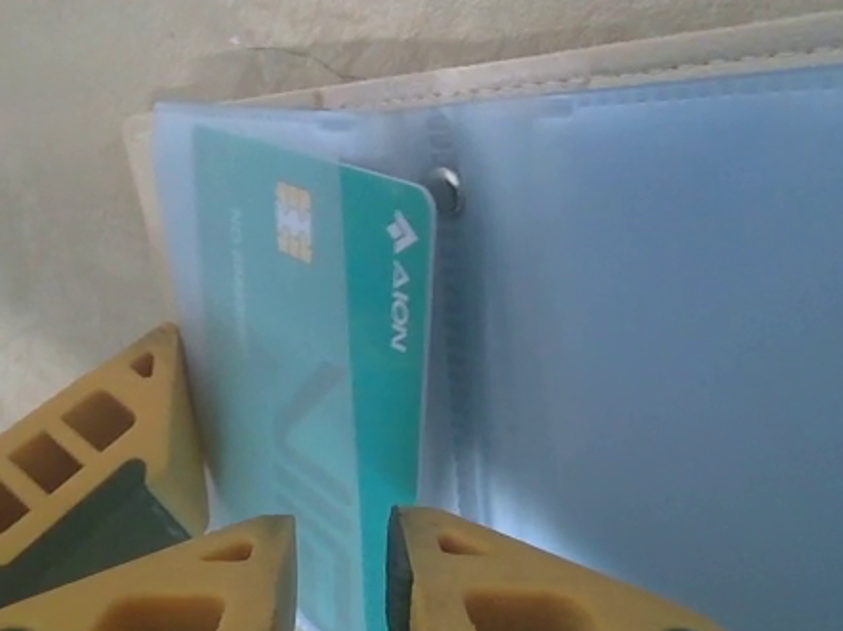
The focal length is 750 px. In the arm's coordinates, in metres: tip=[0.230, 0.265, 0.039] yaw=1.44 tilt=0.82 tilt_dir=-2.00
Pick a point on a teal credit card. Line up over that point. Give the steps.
Teal credit card: pixel (315, 248)
Where the gripper would land: (467, 476)
Error right in the picture ≈ -0.020 m
Error up in the picture ≈ 0.033 m
Picture right, in the arm's axes = (cos(yaw), sin(yaw)) = (cos(1.44), sin(1.44)) = (0.130, 0.991)
Picture up, in the arm's axes = (-sin(yaw), cos(yaw)) = (-0.991, 0.130)
Move = error right × picture right + error up × picture up = -0.020 × (0.130, 0.991) + 0.033 × (-0.991, 0.130) = (-0.035, -0.016) m
Goal = tip + move = (0.230, 0.265) + (-0.035, -0.016) = (0.195, 0.249) m
Length of the move = √((-0.035)² + (-0.016)²) = 0.038 m
Lined up before the move (within 0.02 m)? 0.038 ≥ 0.02, so no
